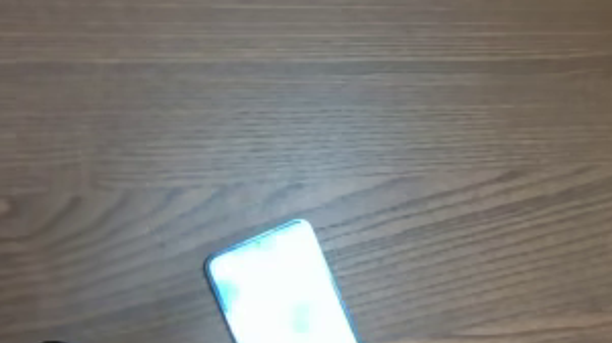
pixel x=5, y=57 depth from viewpoint = 46 centimetres
range to pixel x=330, y=147 = 50 centimetres
pixel x=375, y=325 depth from viewpoint = 48 centimetres
lens-to-pixel x=295, y=15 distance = 51 centimetres
point-to-point distance pixel x=114, y=177–pixel x=375, y=325 = 21 centimetres
viewer distance to pixel x=387, y=307 = 48 centimetres
